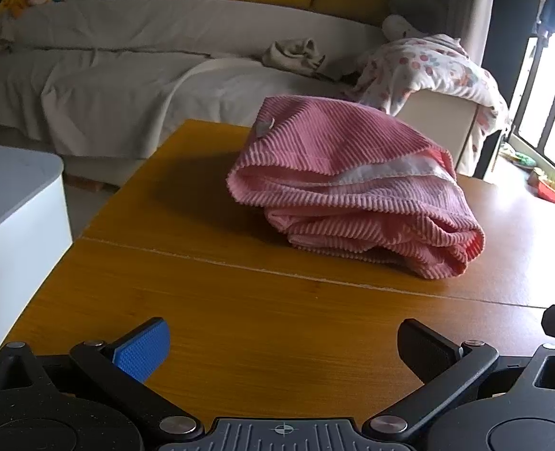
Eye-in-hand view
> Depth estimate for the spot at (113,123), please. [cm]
100
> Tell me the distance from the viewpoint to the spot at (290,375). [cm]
16
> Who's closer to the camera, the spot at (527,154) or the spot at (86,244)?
spot at (86,244)
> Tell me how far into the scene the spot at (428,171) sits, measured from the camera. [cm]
24
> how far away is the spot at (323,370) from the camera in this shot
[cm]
16
